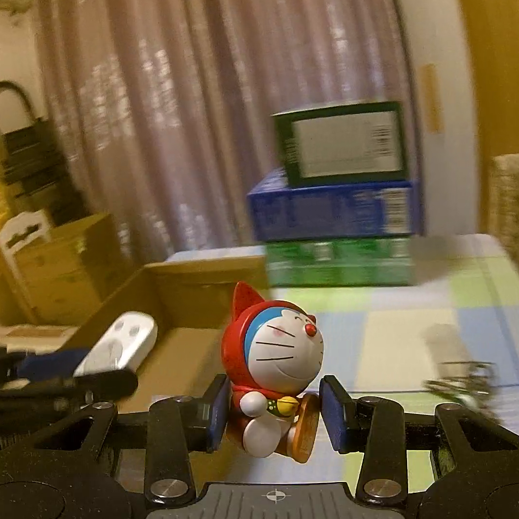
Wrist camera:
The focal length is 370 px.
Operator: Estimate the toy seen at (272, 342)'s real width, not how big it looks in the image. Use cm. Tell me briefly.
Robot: The toy seen at (272, 342) is roughly 3.4 cm across.
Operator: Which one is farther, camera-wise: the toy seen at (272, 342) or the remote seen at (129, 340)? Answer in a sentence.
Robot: Ranking the toy seen at (272, 342) and the remote seen at (129, 340) by depth, the farther comes out as the remote.
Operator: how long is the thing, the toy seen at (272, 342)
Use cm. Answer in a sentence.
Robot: The maximum extent of the toy seen at (272, 342) is roughly 5.8 cm.
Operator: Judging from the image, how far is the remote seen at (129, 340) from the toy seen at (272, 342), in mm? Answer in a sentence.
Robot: Going straight from the remote seen at (129, 340) to the toy seen at (272, 342) covers 126 mm.
